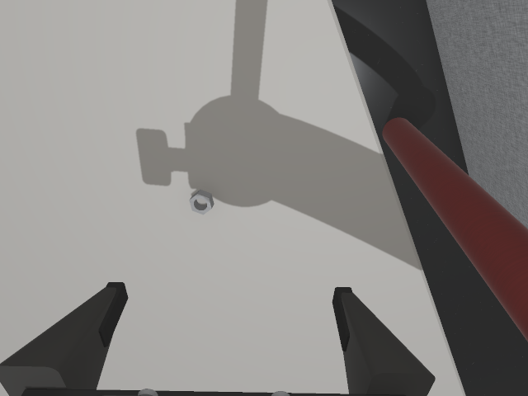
left/right shift for the nut ... left by 2.9 cm
lateral correction for the spot at pixel (278,374) ... right by 2.5 cm
fingertips → the spot at pixel (49,67) ... 16.4 cm
the spot at pixel (261,180) lateral side vs the fingertips ... right
